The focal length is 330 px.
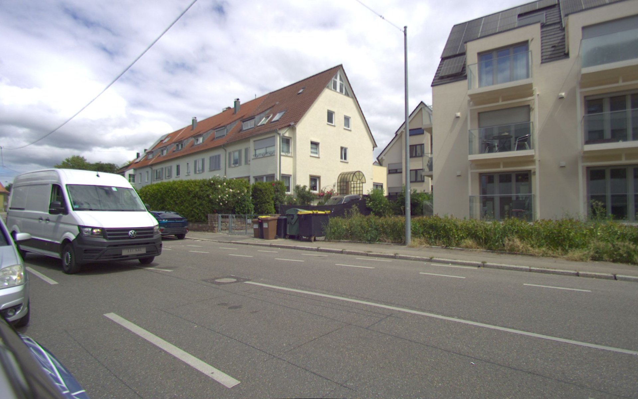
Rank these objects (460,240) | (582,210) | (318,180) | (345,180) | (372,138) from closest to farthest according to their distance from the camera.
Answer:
(460,240)
(582,210)
(318,180)
(345,180)
(372,138)

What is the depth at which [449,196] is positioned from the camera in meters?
15.9

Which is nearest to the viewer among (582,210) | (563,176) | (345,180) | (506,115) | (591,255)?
(591,255)

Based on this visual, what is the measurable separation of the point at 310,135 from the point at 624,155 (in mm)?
19266

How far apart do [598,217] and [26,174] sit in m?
18.0

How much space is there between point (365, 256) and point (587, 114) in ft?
34.8

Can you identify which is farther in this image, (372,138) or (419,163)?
(419,163)

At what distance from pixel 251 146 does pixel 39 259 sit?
18792 mm

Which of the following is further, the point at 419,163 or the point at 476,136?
the point at 419,163

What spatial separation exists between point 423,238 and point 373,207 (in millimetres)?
10324

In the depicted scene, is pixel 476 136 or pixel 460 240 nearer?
pixel 460 240

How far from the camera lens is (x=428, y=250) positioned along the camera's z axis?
11.3 m

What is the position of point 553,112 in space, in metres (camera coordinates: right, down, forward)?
(9.86, -3.43, 13.62)

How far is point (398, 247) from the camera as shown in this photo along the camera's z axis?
11.9 m

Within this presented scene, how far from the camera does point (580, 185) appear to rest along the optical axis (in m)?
13.1

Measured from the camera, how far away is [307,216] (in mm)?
14537

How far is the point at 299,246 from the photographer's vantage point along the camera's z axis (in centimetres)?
1317

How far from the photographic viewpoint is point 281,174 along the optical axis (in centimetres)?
2548

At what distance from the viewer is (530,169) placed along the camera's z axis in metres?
14.1

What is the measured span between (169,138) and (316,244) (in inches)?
1904

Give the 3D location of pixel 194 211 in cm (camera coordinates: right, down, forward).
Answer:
(-762, 85, 2108)

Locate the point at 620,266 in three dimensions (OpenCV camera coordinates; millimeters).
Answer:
(7826, 1681, 8466)

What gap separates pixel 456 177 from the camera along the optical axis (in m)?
15.7
